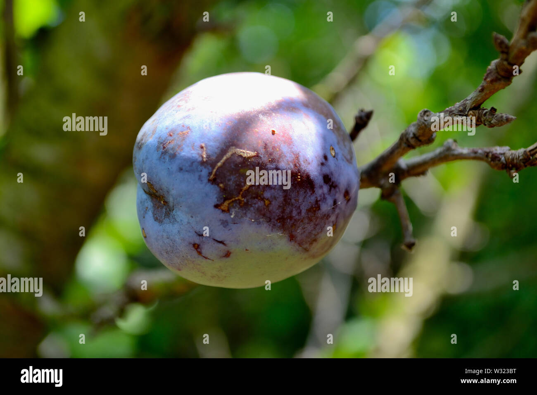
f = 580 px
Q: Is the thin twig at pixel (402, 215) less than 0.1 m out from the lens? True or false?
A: false
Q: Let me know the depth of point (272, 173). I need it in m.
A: Estimated at 0.121 m.
